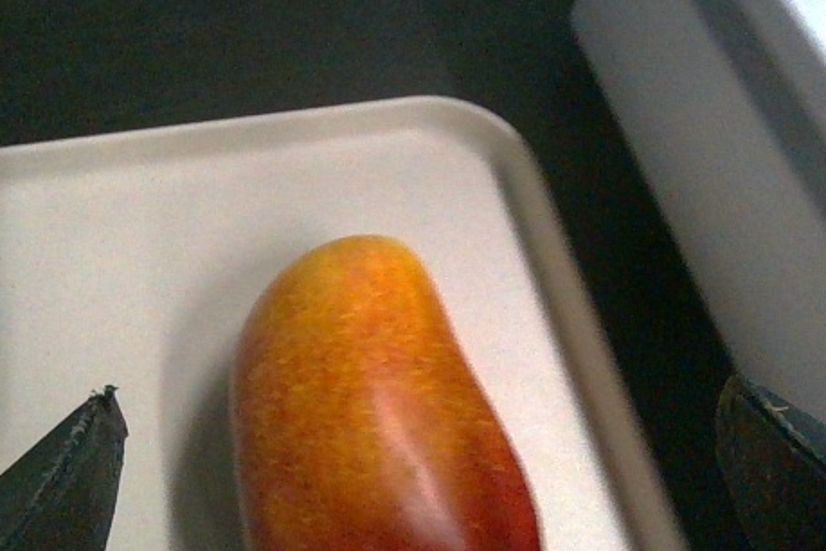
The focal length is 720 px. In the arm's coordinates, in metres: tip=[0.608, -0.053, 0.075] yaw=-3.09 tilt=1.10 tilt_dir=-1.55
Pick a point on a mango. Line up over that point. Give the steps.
Mango: at (380, 478)
Where the gripper would land: (396, 489)
Error right in the image ≈ -0.002 m
Error up in the image ≈ 0.002 m
Image right, in the arm's axes = (cos(yaw), sin(yaw)) = (cos(-3.09), sin(-3.09)) = (-0.999, -0.052)
Image up, in the arm's axes = (-sin(yaw), cos(yaw)) = (0.052, -0.999)
Move = error right × image right + error up × image up = -0.002 × (-0.999, -0.052) + 0.002 × (0.052, -0.999) = (0.002, -0.002) m
Target = tip + move = (0.608, -0.053) + (0.002, -0.002) = (0.610, -0.055) m
Distance to move = √(0.002² + (-0.002)²) = 0.003 m
Lined up to begin with (within 0.02 m)? 0.003 < 0.02, so yes
